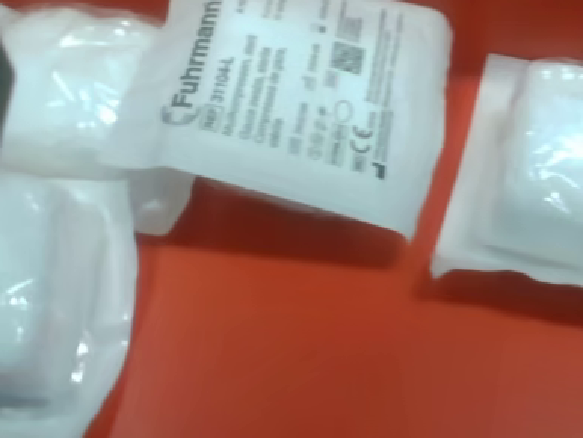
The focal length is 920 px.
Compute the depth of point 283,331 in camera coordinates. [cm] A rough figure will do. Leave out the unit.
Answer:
24
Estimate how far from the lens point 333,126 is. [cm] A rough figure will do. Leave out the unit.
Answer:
23
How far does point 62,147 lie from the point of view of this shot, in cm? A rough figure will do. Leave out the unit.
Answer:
24
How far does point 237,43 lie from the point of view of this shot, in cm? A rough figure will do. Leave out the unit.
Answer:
24
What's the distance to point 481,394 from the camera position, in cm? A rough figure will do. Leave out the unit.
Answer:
22
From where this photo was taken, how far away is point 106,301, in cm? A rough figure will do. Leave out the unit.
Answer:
24
